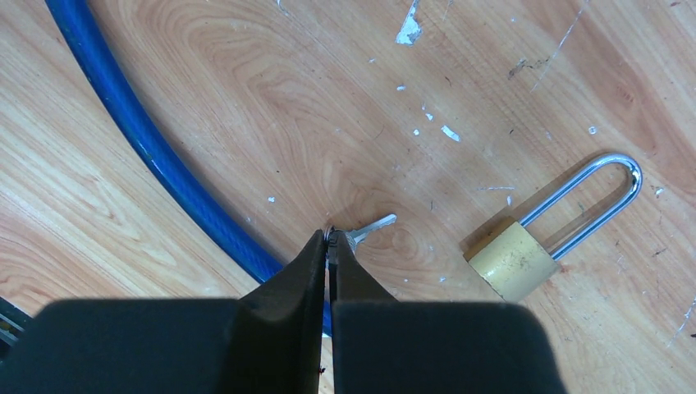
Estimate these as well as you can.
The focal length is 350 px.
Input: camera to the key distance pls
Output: Approx. 15.3 cm
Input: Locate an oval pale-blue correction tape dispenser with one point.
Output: Can't see any oval pale-blue correction tape dispenser
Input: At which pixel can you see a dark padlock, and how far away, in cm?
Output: Not found
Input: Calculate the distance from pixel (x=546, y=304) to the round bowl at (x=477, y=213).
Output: Not visible
